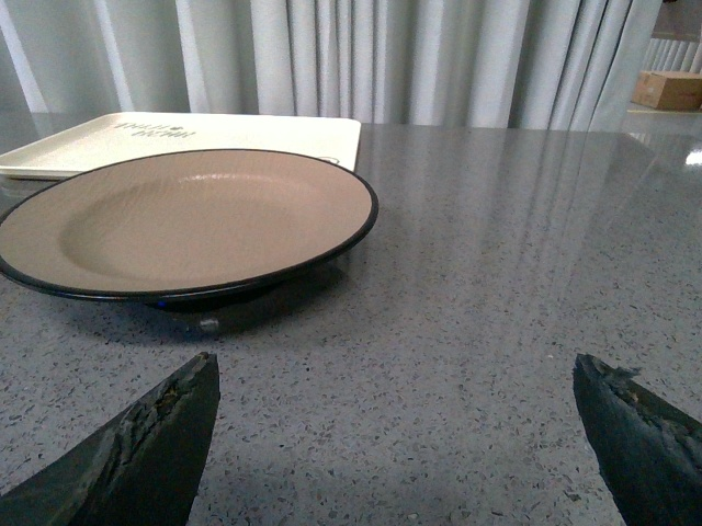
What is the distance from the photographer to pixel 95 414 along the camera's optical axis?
191mm

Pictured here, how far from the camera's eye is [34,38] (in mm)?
672

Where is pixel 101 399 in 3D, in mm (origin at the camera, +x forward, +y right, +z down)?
(199, -115, 60)

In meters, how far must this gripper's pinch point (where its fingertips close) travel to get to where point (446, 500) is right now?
0.09

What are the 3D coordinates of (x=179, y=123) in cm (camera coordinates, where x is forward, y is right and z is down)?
(67.0, -26.6, -22.4)

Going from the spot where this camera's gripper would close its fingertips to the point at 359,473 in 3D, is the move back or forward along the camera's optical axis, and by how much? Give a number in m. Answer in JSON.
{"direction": "forward", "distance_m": 0.068}

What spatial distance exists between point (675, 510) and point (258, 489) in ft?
0.44

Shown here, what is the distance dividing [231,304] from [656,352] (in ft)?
0.79

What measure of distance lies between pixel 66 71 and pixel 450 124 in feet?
2.10

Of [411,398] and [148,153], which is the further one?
[148,153]

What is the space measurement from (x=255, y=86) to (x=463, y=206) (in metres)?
0.46

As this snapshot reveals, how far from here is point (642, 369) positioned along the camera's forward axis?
22.2 centimetres

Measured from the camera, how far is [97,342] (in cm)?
23.2

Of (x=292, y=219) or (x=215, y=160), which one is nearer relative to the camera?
(x=292, y=219)

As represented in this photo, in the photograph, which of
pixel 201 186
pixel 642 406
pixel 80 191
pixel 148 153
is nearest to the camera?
pixel 642 406

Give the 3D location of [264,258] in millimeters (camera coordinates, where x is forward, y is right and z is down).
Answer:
(268, -53, -6)

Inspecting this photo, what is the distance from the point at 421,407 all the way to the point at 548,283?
0.15m

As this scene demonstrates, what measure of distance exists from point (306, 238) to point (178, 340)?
0.321ft

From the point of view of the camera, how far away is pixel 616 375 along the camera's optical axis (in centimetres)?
8.9

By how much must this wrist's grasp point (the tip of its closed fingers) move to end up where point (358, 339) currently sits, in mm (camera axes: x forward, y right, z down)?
(139, -4, 16)

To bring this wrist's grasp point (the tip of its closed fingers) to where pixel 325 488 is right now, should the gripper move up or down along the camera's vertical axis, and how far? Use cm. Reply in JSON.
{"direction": "down", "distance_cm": 6.1}

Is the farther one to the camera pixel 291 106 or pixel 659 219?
pixel 291 106

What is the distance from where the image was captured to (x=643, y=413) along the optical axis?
0.08 metres

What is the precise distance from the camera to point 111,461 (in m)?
0.07

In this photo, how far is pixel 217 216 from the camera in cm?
32.1

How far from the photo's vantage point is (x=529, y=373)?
21.8 centimetres

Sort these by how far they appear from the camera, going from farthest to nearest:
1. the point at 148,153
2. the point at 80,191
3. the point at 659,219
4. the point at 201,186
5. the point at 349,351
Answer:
the point at 148,153 > the point at 659,219 > the point at 201,186 > the point at 80,191 > the point at 349,351
